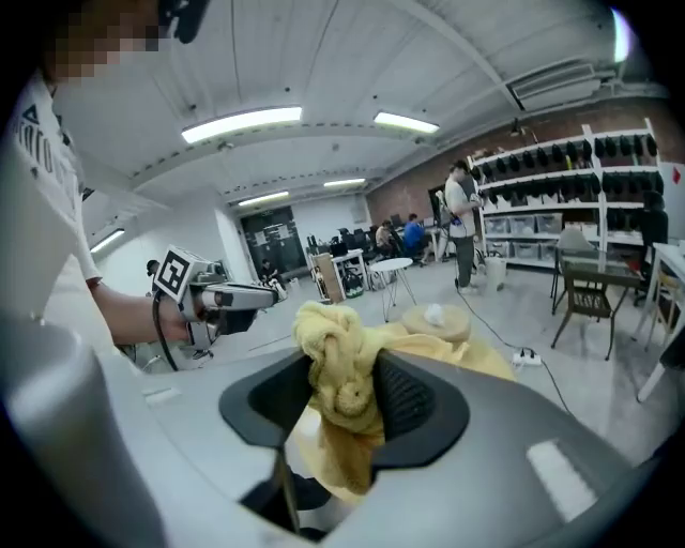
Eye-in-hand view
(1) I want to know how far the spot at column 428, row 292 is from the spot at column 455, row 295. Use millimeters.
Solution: 440
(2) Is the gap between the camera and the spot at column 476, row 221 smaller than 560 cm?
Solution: Yes.
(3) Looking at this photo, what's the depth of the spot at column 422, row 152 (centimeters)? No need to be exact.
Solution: 355
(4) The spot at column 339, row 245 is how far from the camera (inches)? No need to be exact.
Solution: 121
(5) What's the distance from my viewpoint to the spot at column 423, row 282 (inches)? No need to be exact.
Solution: 114
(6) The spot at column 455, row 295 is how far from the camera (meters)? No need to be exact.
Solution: 2.09
